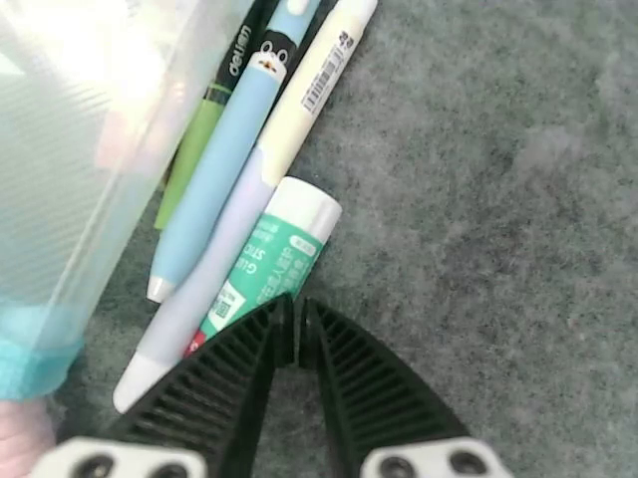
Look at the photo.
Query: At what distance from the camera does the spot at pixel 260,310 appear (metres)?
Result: Close to 0.118 metres.
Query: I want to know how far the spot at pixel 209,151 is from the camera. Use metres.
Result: Approximately 0.127 metres.
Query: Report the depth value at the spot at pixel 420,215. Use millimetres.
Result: Somewhere near 144 millimetres.
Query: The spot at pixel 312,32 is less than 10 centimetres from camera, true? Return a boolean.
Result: False
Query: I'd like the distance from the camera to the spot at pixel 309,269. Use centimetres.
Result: About 13.0 centimetres from the camera.
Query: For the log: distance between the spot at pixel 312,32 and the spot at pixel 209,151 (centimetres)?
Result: ~5.2 centimetres
